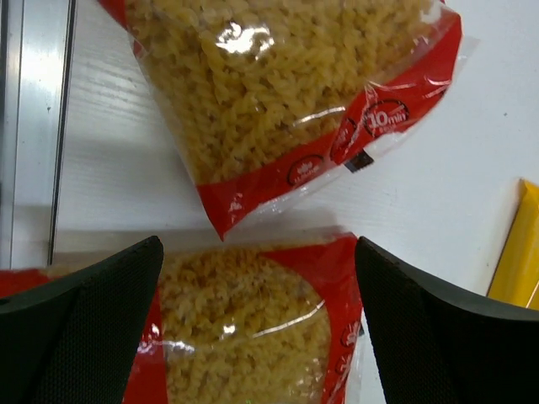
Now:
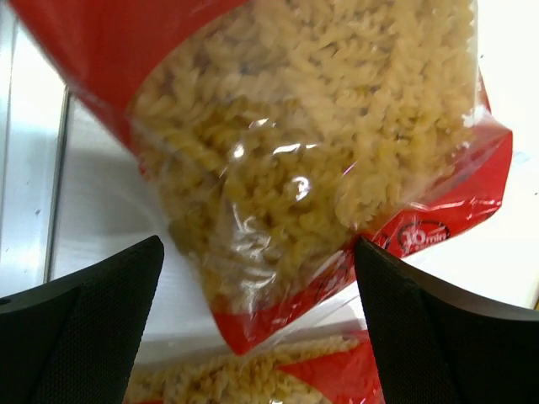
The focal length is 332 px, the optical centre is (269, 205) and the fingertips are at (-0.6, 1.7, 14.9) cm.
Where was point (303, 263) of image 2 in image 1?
[275, 132]
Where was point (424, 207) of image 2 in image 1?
[383, 86]
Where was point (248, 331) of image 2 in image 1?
[230, 202]
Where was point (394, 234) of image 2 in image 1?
[360, 122]
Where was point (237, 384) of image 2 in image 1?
[225, 265]
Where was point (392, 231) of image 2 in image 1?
[358, 119]
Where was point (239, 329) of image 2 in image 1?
[221, 203]
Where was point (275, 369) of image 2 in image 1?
[259, 255]
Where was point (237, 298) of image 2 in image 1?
[218, 169]
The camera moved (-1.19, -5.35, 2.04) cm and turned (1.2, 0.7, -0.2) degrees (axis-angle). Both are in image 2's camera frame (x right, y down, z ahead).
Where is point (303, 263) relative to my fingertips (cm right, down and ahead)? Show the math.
In image 1: (275, 132)
Lens distortion: small
With the camera's turn undone = (275, 132) rotated by (-1.2, -0.7, 0.2) degrees = (271, 139)
Shift in y = 139 - 263 = -124 px
Pixels from centre = 139 - 205 = -66 px
Depth = (focal length * move down - pixels from centre * move ahead) / shift = (332 * (-5.35) - (-66) * 2.04) / (-124) = (-1776.2 - (-134.64)) / (-124) = -1641.56 / (-124) = 13.2 cm
Right of the camera = (x - centre x) * depth / focal length = (303 - 269) * 13.2 / 332 = 1.4 cm
Down from the camera = (y - centre y) * depth / focal length = (263 - 205) * 13.2 / 332 = 2.3 cm
From the fingertips = (right, down, depth) - fingertips = (1.4, 2.3, 13.2) - (-0.6, 1.7, 14.9) = (2.0, 0.6, -1.7) cm
If I closed now, would that point be between the fingertips? yes
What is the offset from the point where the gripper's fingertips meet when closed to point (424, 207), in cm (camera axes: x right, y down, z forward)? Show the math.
In image 1: (383, 86)
Lens distortion: small
With the camera's turn undone = (383, 86) rotated by (-1.2, -0.7, 0.2) degrees = (378, 95)
Shift in y = 95 - 207 = -112 px
Pixels from centre = 95 - 205 = -110 px
Depth = (focal length * move down - pixels from centre * move ahead) / shift = (332 * (-5.35) - (-110) * 2.04) / (-112) = (-1776.2 - (-224.4)) / (-112) = -1551.8 / (-112) = 13.9 cm
Right of the camera = (x - centre x) * depth / focal length = (424 - 269) * 13.9 / 332 = 6.5 cm
Down from the camera = (y - centre y) * depth / focal length = (207 - 205) * 13.9 / 332 = 0.1 cm
From the fingertips = (right, down, depth) - fingertips = (6.5, 0.1, 13.9) - (-0.6, 1.7, 14.9) = (7.1, -1.6, -1.0) cm
If I closed now, would that point be between the fingertips? no
